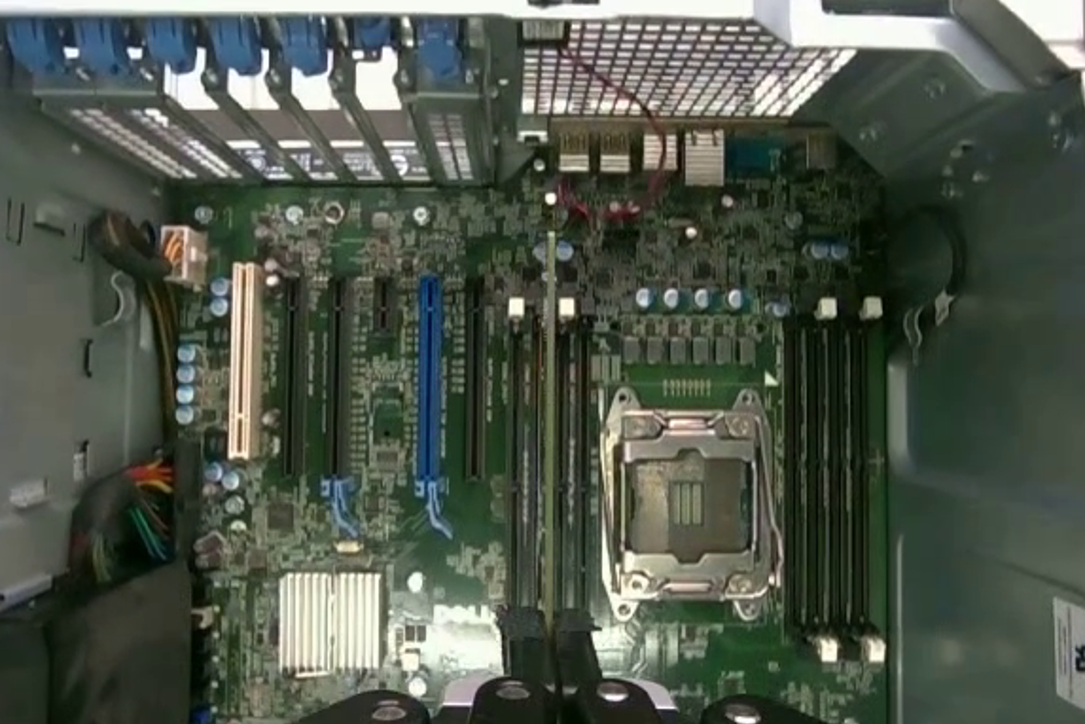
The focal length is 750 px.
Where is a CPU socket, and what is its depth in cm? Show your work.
Pixel: (690, 510)
Edge pixels: (690, 412), (690, 599)
Apparent span = 599 - 412 = 187 px
Actual span ≈ 8.3 cm
Distance from the camera = focal length × actual span / apparent span = 750 × 8.3 / 187 = 33.3 cm
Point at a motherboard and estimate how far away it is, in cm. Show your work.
Pixel: (383, 495)
Edge pixels: (206, 447), (883, 435)
Apparent span = √((883 - 206)² + (447 - 435)²) = 677 px
Actual span ≈ 30.4 cm
Distance from the camera = focal length × actual span / apparent span = 750 × 30.4 / 677 = 33.7 cm
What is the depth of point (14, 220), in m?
0.237
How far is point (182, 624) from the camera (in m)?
0.300
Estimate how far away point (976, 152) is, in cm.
25.6
